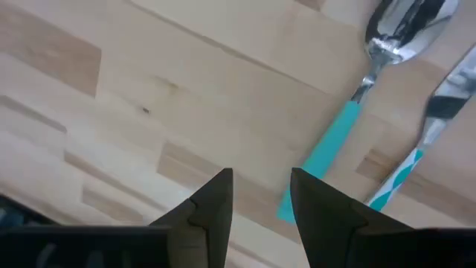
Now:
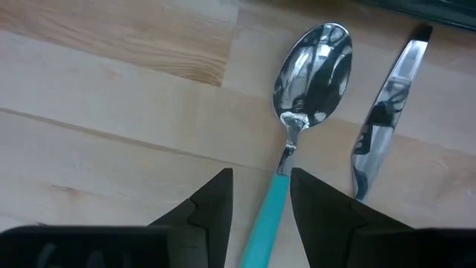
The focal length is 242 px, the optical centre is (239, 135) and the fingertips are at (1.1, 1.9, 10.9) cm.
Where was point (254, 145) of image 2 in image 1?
[335, 73]
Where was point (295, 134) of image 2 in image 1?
[378, 69]
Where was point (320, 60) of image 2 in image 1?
out of view
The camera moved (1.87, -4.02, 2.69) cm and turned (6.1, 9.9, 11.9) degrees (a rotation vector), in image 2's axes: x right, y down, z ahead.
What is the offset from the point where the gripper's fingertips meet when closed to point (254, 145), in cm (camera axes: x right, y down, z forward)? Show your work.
In image 1: (335, 73)
Lens distortion: small
Without the rotation = (335, 73) rotated by (-6.1, -9.9, -11.9) degrees = (277, 89)
Disparity in y = 89 - 145 = -56 px
Pixels from centre = 89 - 135 = -46 px
Depth = (focal length × move down - pixels from centre × move ahead) / disparity = (242 × (-4.02) - (-46) × 2.69) / (-56) = (-972.84 - (-123.74)) / (-56) = -849.1 / (-56) = 15.2 cm
Right of the camera = (x - centre x) × depth / focal length = (254 - 239) × 15.2 / 242 = 0.9 cm
Down from the camera = (y - centre y) × depth / focal length = (145 - 135) × 15.2 / 242 = 0.6 cm
From the fingertips = (right, down, depth) - fingertips = (0.9, 0.6, 15.2) - (1.1, 1.9, 10.9) = (-0.2, -1.3, 4.3) cm
Between the fingers? no
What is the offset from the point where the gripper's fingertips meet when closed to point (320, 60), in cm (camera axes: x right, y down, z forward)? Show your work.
In image 1: out of view, so can't triangulate
Depth by eye ≈ 12.3 cm
Right of the camera = (x - centre x) × depth / focal length = (320 - 239) × 12.3 / 242 = 4.1 cm
Down from the camera = (y - centre y) × depth / focal length = (60 - 135) × 12.3 / 242 = -3.8 cm
From the fingertips = (right, down, depth) - fingertips = (4.1, -3.8, 12.3) - (1.1, 1.9, 10.9) = (3.0, -5.7, 1.4) cm
Between the fingers? no
